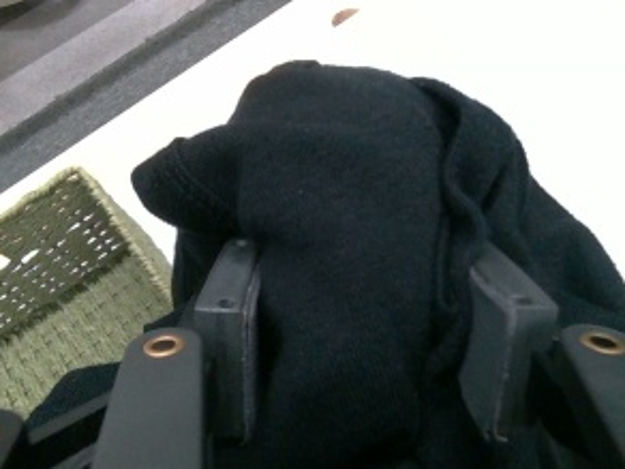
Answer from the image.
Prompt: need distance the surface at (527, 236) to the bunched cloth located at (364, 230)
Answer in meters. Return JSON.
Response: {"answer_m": 0.053}

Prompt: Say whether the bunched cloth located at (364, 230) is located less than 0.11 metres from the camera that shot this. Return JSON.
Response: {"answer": true}

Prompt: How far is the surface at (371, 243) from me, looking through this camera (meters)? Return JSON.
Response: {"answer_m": 0.088}

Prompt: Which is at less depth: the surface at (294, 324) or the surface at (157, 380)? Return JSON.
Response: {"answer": "surface at (157, 380)"}

